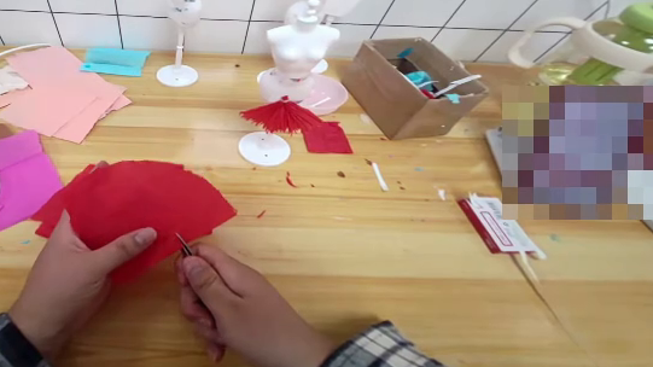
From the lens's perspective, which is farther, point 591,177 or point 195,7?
point 591,177

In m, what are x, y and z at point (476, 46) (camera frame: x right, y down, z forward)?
(0.250, -0.301, 0.684)

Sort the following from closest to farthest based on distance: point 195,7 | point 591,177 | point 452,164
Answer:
point 195,7
point 591,177
point 452,164

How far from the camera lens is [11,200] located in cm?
33.7

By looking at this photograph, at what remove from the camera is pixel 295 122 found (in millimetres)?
381

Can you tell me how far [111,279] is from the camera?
0.30 meters

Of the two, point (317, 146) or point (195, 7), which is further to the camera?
point (317, 146)

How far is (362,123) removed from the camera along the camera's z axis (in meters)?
0.56

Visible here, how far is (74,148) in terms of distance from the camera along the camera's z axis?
39.0 centimetres

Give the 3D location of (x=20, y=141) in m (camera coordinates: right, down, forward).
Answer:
(-0.344, -0.046, 0.363)

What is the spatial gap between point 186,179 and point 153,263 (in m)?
0.09

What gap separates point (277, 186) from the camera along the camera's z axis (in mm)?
452

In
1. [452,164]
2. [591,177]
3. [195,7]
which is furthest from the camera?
[452,164]

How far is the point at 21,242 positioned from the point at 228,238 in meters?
0.20

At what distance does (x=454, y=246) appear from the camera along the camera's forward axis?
482 millimetres

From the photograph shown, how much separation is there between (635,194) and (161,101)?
0.52 metres

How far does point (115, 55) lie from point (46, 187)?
0.29m

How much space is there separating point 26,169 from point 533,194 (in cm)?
54.4

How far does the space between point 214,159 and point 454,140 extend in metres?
0.32

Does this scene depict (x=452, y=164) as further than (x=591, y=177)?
Yes

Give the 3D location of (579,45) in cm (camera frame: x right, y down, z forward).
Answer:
(28.6, -21.6, 51.1)

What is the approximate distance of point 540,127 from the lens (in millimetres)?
479

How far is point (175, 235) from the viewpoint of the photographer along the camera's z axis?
1.030 ft
